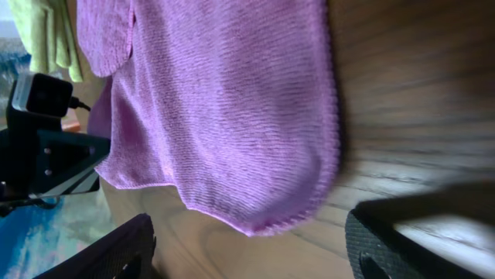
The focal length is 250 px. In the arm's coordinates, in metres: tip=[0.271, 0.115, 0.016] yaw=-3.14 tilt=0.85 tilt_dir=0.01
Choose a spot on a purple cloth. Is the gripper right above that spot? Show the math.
Purple cloth: at (213, 111)
Spot straight below the gripper: (294, 198)
Offset right in the image ≈ -0.057 m
Offset up in the image ≈ 0.026 m
Image right, in the arm's axes = (cos(yaw), sin(yaw)) = (cos(-3.14), sin(-3.14)) = (-1.000, -0.002)
Image up, in the arm's axes = (-sin(yaw), cos(yaw)) = (0.002, -1.000)
Move = offset right × image right + offset up × image up = -0.057 × (-1.000, -0.002) + 0.026 × (0.002, -1.000) = (0.057, -0.026) m
New position = tip + move = (0.271, 0.115) + (0.057, -0.026) = (0.328, 0.089) m
Distance to move = √(0.057² + (-0.026)²) = 0.063 m
Lined up (within 0.02 m)? 0.063 ≥ 0.02, so no
